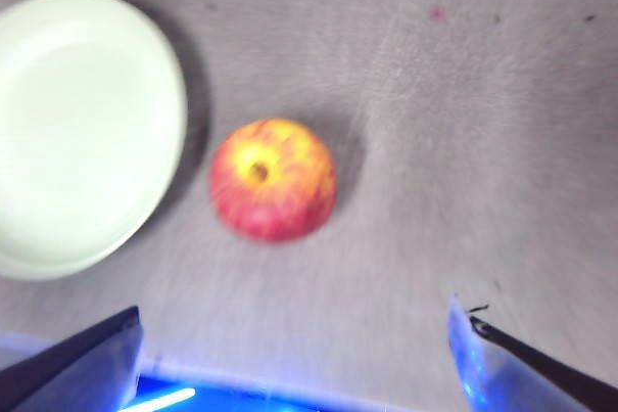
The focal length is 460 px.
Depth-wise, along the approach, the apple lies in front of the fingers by 0.129 m.
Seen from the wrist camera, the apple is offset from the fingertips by 0.014 m to the left.
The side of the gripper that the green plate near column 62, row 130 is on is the left.
